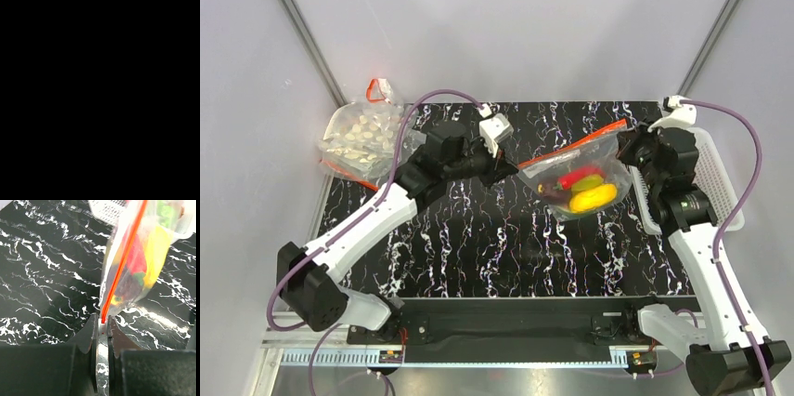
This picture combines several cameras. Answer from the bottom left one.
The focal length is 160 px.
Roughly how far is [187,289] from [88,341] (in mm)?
480

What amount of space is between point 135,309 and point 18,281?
331mm

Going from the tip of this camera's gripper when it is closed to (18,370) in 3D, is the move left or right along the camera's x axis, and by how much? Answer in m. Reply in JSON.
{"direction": "left", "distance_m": 0.021}

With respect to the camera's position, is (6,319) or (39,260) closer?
(6,319)

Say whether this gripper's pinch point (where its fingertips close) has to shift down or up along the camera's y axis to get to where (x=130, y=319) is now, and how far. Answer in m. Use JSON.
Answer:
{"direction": "down", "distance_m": 0.036}

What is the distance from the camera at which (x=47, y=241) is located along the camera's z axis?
0.503m

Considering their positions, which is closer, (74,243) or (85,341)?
(85,341)

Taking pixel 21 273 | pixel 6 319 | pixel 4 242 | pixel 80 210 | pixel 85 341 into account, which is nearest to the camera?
pixel 85 341

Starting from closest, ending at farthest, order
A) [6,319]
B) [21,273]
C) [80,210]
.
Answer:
[6,319]
[21,273]
[80,210]

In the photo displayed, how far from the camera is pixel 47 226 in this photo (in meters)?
0.524

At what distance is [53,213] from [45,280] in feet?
0.840

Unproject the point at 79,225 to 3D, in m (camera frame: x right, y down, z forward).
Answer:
(-0.062, -0.241, 0.535)

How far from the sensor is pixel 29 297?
43.4 cm

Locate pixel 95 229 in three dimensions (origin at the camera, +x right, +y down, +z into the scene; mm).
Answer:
(-7, -229, 534)

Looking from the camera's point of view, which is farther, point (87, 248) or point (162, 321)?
point (87, 248)

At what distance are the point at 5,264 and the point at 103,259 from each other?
0.282 meters

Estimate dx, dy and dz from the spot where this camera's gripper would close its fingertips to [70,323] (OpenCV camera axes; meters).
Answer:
(-0.077, 0.044, 0.266)

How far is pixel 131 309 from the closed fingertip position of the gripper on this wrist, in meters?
0.303

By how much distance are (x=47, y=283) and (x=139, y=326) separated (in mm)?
280

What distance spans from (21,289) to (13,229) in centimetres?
21.3

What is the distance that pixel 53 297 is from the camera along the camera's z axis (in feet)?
1.433

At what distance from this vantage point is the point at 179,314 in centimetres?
44.3

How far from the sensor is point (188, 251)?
529 mm

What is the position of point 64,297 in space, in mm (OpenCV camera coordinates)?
(-91, -3, 440)

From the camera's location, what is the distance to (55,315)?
1.375ft

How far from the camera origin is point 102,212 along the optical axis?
0.506 m

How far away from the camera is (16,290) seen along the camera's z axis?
438 mm
